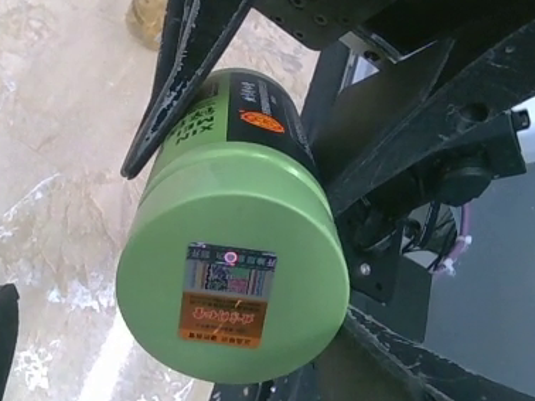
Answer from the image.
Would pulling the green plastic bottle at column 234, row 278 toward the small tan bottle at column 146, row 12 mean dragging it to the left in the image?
Yes.
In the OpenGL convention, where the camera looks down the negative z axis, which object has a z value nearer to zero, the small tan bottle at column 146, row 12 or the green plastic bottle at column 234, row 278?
The green plastic bottle.
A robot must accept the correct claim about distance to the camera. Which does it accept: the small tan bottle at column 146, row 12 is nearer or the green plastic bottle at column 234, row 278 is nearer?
The green plastic bottle is nearer.
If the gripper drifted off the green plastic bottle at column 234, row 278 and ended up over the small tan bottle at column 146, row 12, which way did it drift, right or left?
Left.
